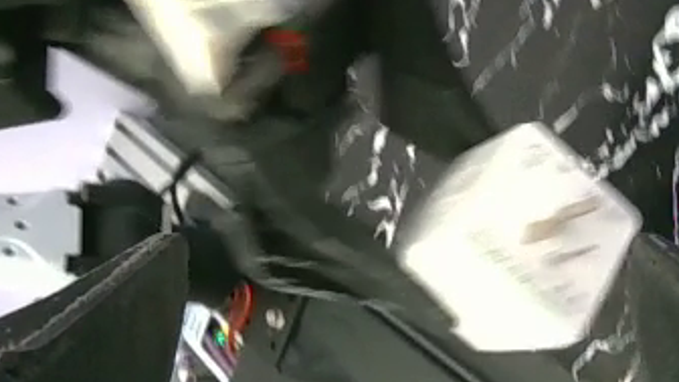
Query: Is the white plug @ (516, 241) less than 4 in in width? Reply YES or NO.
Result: YES
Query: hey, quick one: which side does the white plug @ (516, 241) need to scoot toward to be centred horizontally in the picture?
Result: left
